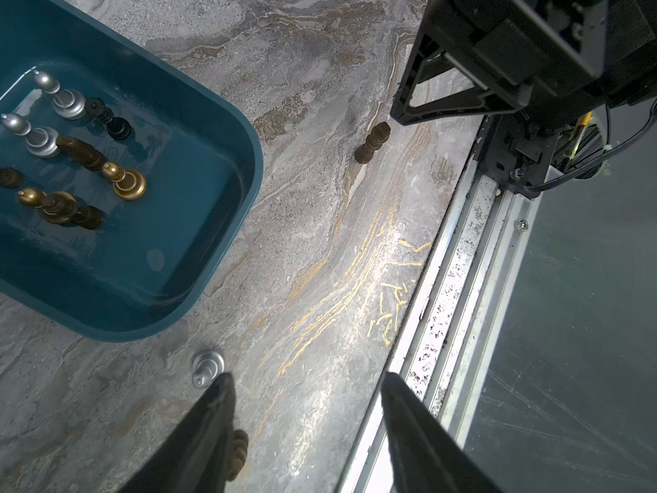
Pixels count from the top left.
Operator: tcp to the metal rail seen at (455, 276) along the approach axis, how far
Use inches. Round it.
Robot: 6
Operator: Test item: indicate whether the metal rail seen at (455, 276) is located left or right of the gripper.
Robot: right
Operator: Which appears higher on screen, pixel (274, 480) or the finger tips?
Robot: the finger tips
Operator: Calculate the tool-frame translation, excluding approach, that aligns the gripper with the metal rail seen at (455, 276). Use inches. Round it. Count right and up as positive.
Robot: 6, -3
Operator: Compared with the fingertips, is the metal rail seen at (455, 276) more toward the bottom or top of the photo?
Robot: top
